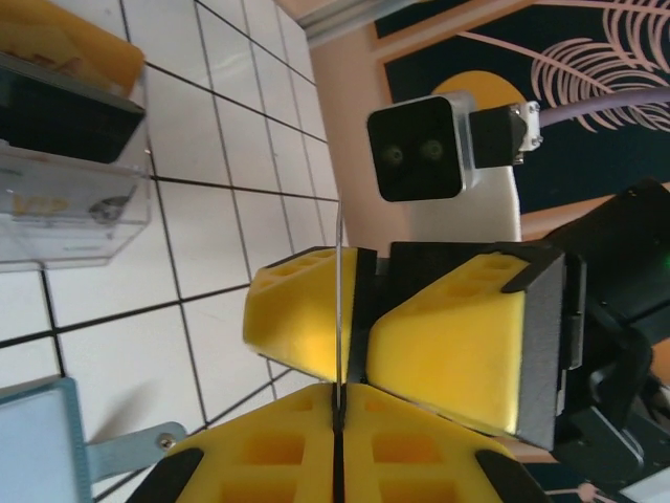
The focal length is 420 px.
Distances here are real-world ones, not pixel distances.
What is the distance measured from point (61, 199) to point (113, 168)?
31 mm

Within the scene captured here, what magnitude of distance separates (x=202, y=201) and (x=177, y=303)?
0.327ft

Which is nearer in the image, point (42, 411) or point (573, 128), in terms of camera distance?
point (42, 411)

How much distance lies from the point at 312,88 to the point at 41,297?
552 millimetres

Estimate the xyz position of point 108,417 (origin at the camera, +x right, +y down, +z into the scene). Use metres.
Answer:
(-0.138, 0.101, 0.253)

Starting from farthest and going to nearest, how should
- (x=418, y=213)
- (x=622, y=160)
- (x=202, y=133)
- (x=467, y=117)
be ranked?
(x=622, y=160) → (x=202, y=133) → (x=418, y=213) → (x=467, y=117)

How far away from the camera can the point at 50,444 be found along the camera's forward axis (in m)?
0.21

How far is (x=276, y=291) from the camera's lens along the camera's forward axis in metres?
0.14

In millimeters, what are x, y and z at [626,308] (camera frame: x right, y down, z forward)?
(139, 26, 195)

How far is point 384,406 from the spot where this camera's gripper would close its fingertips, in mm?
18

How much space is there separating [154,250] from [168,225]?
2.7cm

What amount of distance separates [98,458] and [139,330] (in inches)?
3.21

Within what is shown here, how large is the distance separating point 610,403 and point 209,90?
1.360 feet

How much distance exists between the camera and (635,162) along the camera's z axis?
59.1cm

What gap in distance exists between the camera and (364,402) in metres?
0.08

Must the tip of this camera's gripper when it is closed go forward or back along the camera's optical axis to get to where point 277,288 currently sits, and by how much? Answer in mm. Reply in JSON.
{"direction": "forward", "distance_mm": 44}

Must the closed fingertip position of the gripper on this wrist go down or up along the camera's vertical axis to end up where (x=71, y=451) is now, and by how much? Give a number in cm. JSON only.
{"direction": "down", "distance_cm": 7.1}

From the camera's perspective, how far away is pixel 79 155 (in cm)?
22.9

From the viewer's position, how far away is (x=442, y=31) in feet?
2.22

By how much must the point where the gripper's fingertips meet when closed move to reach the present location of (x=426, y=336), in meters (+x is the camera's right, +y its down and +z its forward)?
(0.020, -0.015, 0.003)

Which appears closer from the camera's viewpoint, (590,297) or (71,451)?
(590,297)

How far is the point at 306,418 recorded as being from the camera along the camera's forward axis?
0.07m

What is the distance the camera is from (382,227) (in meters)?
0.72

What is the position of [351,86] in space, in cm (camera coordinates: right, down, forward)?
(3.2, -29.8, 73.4)

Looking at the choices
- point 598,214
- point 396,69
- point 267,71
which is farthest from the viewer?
point 396,69

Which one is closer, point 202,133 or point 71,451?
point 71,451

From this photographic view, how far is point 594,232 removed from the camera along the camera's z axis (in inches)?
7.90
